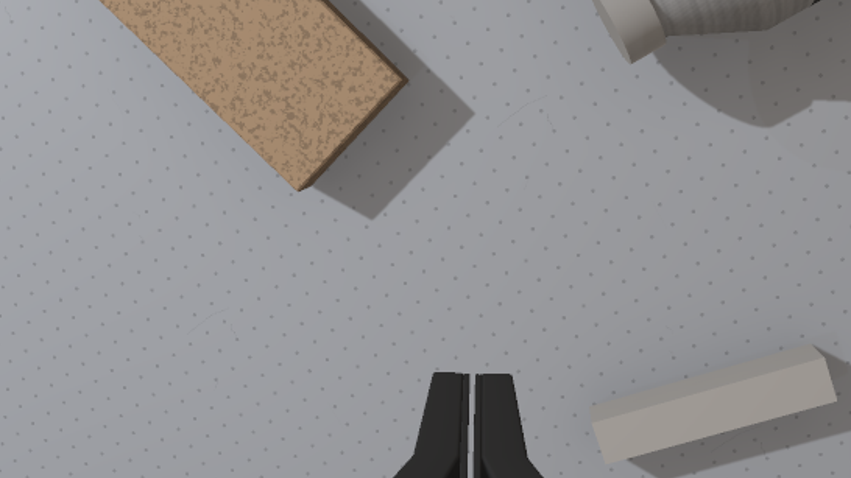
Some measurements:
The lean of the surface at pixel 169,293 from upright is 90°.
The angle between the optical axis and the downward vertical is 13°.
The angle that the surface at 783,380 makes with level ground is 0°.
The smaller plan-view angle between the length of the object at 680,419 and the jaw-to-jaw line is 20°.
